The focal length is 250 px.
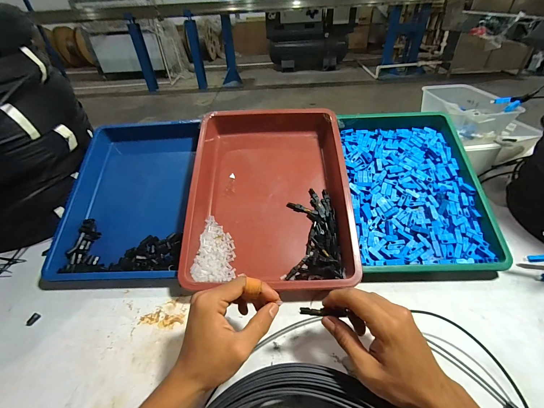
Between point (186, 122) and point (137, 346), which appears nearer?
point (137, 346)

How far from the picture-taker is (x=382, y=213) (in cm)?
44.0

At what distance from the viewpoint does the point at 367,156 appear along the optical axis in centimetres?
49.0

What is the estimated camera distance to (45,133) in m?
0.427

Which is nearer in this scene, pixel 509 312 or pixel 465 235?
pixel 509 312

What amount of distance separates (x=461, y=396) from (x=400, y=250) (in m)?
0.215

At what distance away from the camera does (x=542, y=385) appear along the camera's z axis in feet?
0.933

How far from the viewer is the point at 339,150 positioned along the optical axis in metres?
0.463

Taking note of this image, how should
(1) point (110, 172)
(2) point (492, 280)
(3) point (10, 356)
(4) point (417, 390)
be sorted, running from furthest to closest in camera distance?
(1) point (110, 172) > (2) point (492, 280) > (3) point (10, 356) > (4) point (417, 390)

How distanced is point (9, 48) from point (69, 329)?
41.4cm

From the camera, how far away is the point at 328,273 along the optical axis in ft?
1.264

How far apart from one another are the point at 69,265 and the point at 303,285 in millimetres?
385

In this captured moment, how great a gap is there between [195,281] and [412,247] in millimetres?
347

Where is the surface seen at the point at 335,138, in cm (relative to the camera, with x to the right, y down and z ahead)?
(11.7, -12.2, 47.2)

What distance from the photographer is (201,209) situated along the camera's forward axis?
0.438 metres

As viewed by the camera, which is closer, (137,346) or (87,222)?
(137,346)

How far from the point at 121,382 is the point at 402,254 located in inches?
16.73

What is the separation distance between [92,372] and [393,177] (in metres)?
0.539

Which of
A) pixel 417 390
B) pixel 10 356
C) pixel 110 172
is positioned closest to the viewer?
pixel 417 390

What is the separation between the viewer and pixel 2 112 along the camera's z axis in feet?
1.208

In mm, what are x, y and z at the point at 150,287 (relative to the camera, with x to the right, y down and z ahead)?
(-196, 134, 410)

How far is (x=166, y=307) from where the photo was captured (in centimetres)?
37.7

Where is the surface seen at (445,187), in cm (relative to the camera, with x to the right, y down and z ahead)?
(31.0, -3.0, 45.4)
